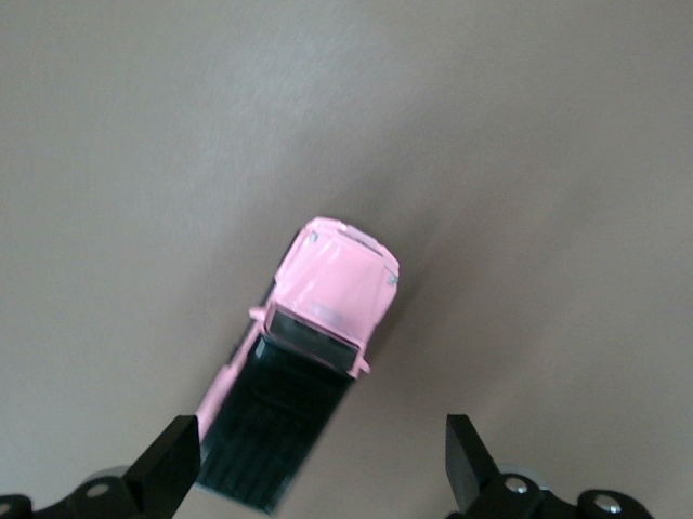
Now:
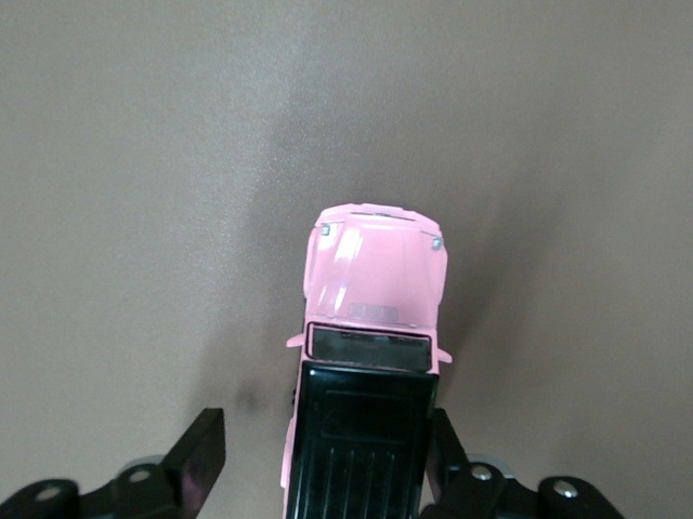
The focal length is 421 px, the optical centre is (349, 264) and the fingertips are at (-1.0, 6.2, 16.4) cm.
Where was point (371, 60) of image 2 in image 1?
[382, 102]
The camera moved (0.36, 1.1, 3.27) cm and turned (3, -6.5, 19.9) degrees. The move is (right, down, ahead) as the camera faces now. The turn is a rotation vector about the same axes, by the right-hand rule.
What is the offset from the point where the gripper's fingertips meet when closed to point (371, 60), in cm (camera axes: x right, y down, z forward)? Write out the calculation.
In image 1: (382, 102)
Lens distortion: small
With the camera's turn undone = (382, 102) rotated by (-3, 6.5, -19.9) degrees = (375, 116)
Shift in y = 116 - 60 = 56 px
Pixels from centre = 116 - 264 = -148 px
Depth = (focal length * move down - pixels from centre * move ahead) / shift = (421 * 1.1 - (-148) * 3.27) / 56 = (463.1 - (-483.96)) / 56 = 947.06 / 56 = 16.9 cm
Right of the camera = (x - centre x) * depth / focal length = (371 - 349) * 16.9 / 421 = 0.9 cm
Down from the camera = (y - centre y) * depth / focal length = (60 - 264) * 16.9 / 421 = -8.2 cm
Offset = (right, down, depth) - fingertips = (0.9, -8.2, 16.9) - (-1.0, 6.2, 16.4) = (1.9, -14.4, 0.5) cm
Between the fingers? no
